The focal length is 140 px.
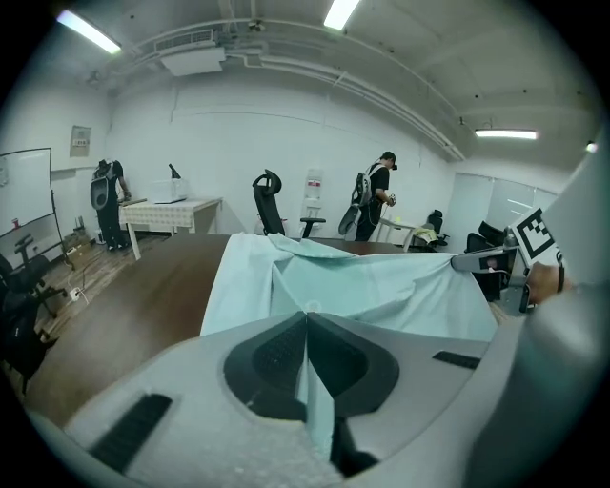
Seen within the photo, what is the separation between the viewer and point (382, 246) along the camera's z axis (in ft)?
2.52

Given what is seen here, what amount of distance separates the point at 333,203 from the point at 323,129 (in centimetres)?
127.2

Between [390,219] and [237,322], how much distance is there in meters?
2.40

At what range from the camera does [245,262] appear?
16.64 inches

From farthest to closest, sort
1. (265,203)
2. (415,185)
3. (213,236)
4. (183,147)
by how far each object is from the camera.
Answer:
(415,185) > (183,147) > (265,203) > (213,236)

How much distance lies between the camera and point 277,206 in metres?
2.29

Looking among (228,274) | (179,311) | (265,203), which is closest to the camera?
(179,311)

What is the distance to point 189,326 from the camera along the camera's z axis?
0.21 meters

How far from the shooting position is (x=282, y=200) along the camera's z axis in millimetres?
2274

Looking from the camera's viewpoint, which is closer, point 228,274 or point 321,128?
point 228,274

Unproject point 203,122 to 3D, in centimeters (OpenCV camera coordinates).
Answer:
(-155.8, -183.6, 154.7)

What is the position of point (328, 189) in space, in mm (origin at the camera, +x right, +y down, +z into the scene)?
(399, -902, 2362)

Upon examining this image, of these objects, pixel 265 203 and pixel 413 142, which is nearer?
pixel 265 203

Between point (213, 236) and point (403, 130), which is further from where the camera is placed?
point (403, 130)

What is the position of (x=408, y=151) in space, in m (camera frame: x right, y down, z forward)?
(2.203, -1.939, 2.376)

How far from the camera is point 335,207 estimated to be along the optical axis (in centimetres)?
250.4

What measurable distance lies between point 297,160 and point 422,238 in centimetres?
314.3

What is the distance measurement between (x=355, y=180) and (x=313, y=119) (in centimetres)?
125.8

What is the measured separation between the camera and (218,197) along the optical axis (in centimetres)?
195.3

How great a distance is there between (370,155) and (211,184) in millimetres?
2775

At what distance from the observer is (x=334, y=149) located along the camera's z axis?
2.13 meters

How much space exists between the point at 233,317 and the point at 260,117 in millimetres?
2584

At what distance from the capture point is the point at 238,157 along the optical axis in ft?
6.22
